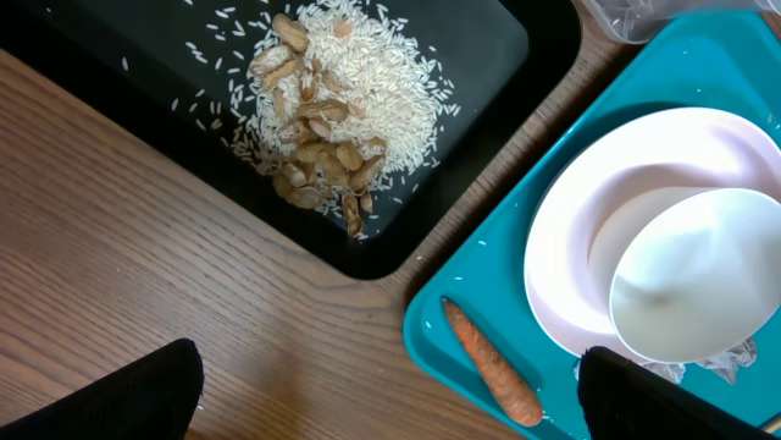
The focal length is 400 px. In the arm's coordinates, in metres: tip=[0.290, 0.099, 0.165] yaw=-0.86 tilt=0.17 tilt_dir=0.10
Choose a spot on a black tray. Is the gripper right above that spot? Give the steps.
Black tray: pixel (505, 54)
Where the gripper would land: (366, 199)
Gap right in the image ≈ 0.084 m
Gap up in the image ≈ 0.084 m
Image right, in the arm's axes = (cos(yaw), sin(yaw)) = (cos(-0.86), sin(-0.86)) = (0.652, -0.758)
Image up, in the arm's axes = (-sin(yaw), cos(yaw)) = (0.758, 0.652)
Move = gap right × image right + gap up × image up = 0.084 × (0.652, -0.758) + 0.084 × (0.758, 0.652) = (0.118, -0.009) m
New position = tip + move = (0.290, 0.099) + (0.118, -0.009) = (0.408, 0.090) m
Distance to move = √(0.118² + (-0.009)²) = 0.118 m
Lined up (within 0.02 m)? 0.118 ≥ 0.02, so no
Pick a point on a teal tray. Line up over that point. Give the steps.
Teal tray: pixel (709, 65)
Where the gripper would land: (366, 199)
Gap right in the image ≈ 0.216 m
Gap up in the image ≈ 0.081 m
Image right, in the arm's axes = (cos(yaw), sin(yaw)) = (cos(-0.86), sin(-0.86)) = (0.652, -0.758)
Image up, in the arm's axes = (-sin(yaw), cos(yaw)) = (0.758, 0.652)
Move = gap right × image right + gap up × image up = 0.216 × (0.652, -0.758) + 0.081 × (0.758, 0.652) = (0.202, -0.111) m
New position = tip + move = (0.290, 0.099) + (0.202, -0.111) = (0.492, -0.012) m
Distance to move = √(0.202² + (-0.111)²) = 0.230 m
Lined up before moving (within 0.02 m)? 0.230 ≥ 0.02, so no
